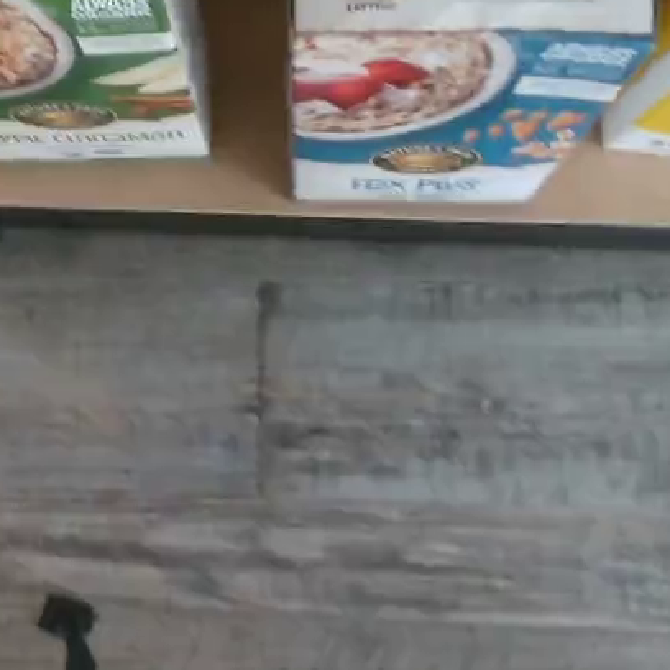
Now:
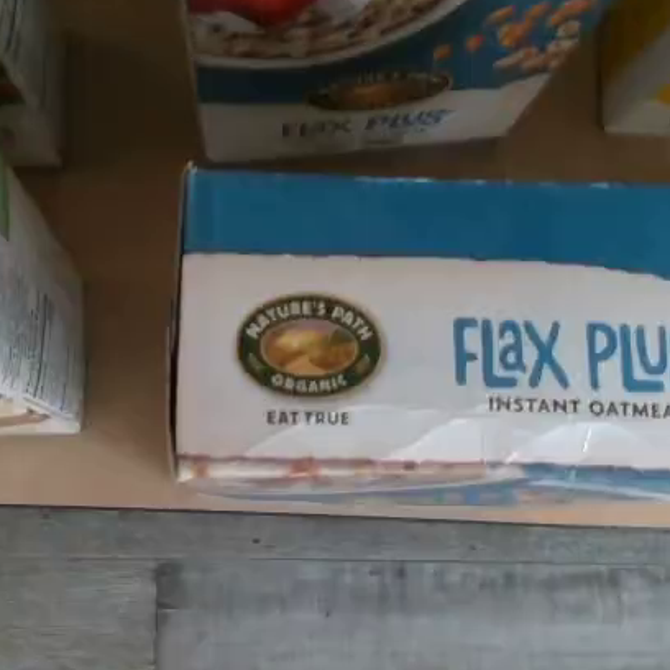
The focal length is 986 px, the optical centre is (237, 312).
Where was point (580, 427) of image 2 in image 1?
[533, 6]
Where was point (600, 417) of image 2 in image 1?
[544, 0]
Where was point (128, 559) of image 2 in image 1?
[240, 282]
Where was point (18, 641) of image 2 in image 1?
[159, 340]
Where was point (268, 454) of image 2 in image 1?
[347, 28]
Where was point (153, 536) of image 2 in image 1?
[258, 265]
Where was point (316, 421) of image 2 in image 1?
[376, 8]
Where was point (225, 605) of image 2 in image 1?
[313, 315]
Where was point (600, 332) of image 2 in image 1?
out of view
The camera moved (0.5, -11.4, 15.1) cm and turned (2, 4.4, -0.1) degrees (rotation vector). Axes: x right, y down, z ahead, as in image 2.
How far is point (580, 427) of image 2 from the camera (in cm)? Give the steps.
Same point in image 1: (533, 6)
Lens distortion: small
Corrected for the turn = (533, 6) rotated by (-2, -4.4, 0.1) degrees = (450, 49)
Shift in y = 49 - 427 = -378 px
Pixels from centre = 49 - 312 = -263 px
Depth = (focal length * move down - pixels from centre * move ahead) / shift = (986 * (-11.4) - (-263) * 15.1) / (-378) = (-11240.4 - (-3971.3)) / (-378) = -7269.1 / (-378) = 19.2 cm
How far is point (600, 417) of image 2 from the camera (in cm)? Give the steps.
Same point in image 1: (544, 0)
Lens distortion: small
Corrected for the turn = (544, 0) rotated by (-2, -4.4, 0.1) degrees = (461, 44)
Shift in y = 44 - 417 = -373 px
Pixels from centre = 44 - 312 = -268 px
Depth = (focal length * move down - pixels from centre * move ahead) / shift = (986 * (-11.4) - (-268) * 15.1) / (-373) = (-11240.4 - (-4046.8)) / (-373) = -7193.6 / (-373) = 19.3 cm
